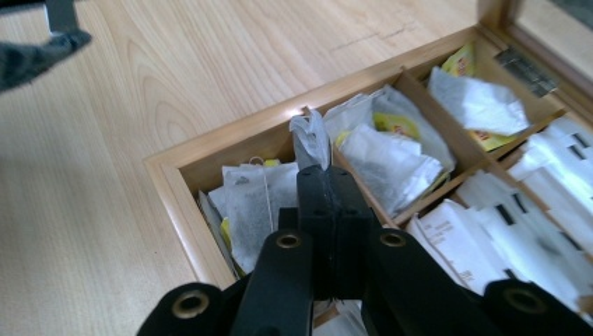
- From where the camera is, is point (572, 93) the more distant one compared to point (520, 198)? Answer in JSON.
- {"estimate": true}
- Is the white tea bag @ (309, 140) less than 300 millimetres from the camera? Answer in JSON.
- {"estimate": true}
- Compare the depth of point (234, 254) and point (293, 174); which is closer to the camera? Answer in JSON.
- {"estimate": "point (234, 254)"}
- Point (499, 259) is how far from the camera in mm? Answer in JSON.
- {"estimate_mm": 132}
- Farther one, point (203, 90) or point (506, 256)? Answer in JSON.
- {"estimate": "point (203, 90)"}
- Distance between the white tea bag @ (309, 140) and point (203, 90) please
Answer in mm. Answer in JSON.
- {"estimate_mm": 160}
